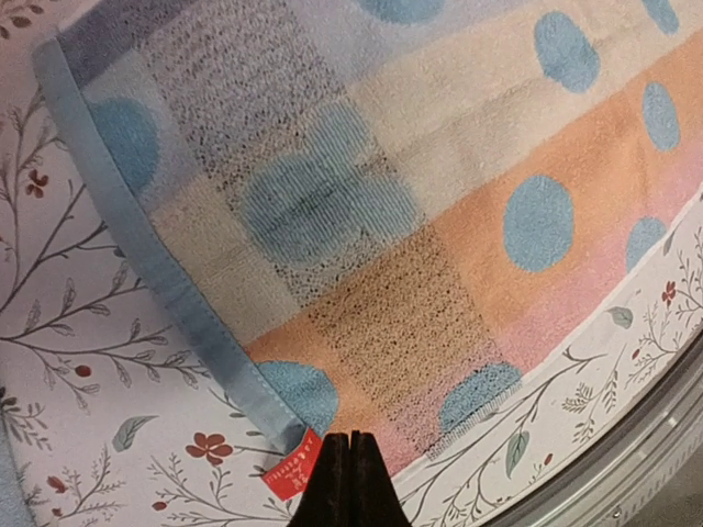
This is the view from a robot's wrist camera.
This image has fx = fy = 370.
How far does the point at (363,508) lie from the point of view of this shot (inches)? 2.4 in
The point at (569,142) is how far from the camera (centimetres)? 15.5 cm
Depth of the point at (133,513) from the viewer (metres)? 0.138 m
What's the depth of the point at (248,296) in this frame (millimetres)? 137 mm
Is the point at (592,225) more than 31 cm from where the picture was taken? no
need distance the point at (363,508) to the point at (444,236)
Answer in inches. 4.3 in
